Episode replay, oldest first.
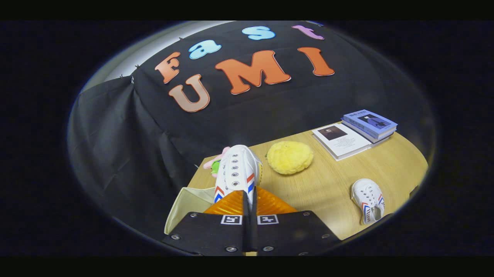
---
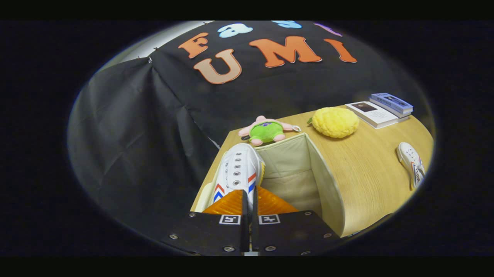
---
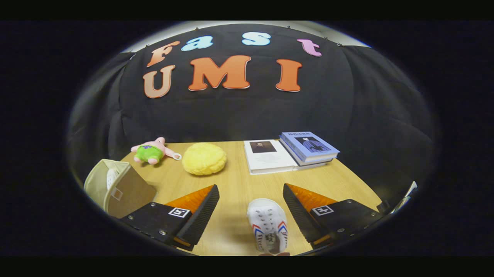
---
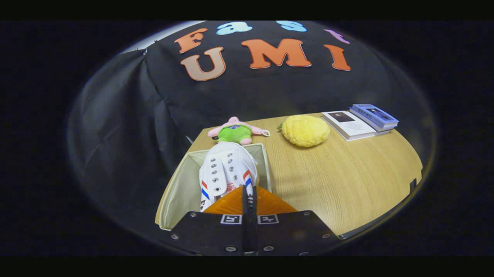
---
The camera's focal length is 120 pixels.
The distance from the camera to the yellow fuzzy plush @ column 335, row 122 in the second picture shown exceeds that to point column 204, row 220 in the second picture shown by 24.5 centimeters.
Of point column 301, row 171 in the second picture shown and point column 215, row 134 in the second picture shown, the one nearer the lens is point column 301, row 171 in the second picture shown.
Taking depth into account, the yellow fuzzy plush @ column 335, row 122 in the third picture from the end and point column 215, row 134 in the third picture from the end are 76.0 centimeters apart.
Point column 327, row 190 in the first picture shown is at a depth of 26.0 centimeters.
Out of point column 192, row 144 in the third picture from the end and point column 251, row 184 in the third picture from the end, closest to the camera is point column 251, row 184 in the third picture from the end.
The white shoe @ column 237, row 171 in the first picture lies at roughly 15.2 centimeters from the camera.
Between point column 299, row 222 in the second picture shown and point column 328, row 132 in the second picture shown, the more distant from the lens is point column 328, row 132 in the second picture shown.
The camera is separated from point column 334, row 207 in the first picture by 20.6 centimeters.
